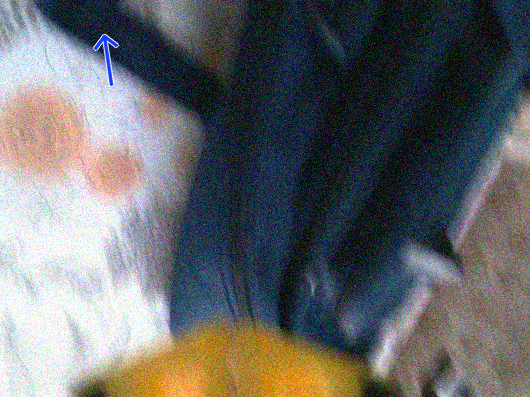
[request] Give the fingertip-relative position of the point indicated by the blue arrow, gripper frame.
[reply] 5.5 cm left, then 6.3 cm up, then 11.1 cm forward
